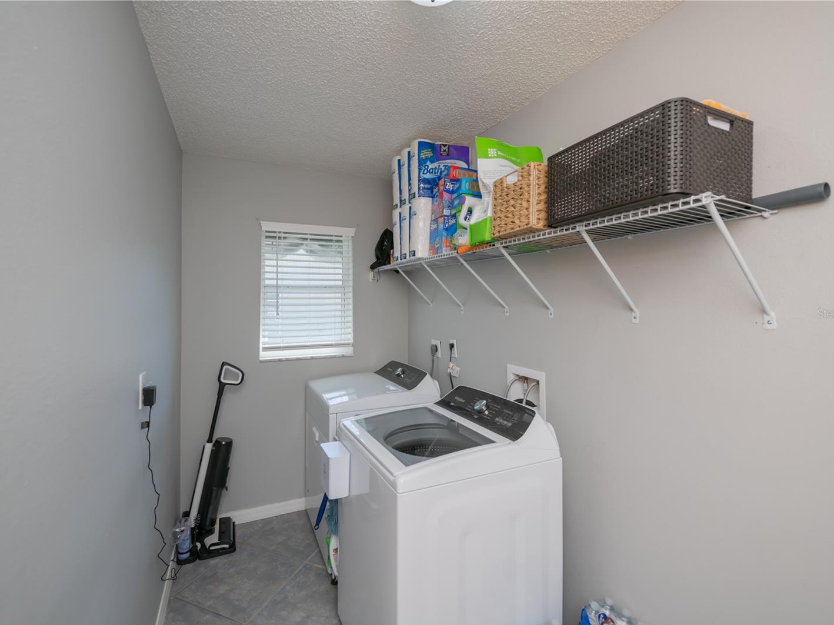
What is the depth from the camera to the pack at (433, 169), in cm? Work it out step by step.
Opposite edges: (409, 167), (470, 167)
True size parallel to the image plane ~ 34.1 cm
Apparent size = 470 - 409 = 61 px
Focal length ~ 370 px
Depth = focal length * true size / apparent size = 370 * 34.1 / 61 = 206.8 cm
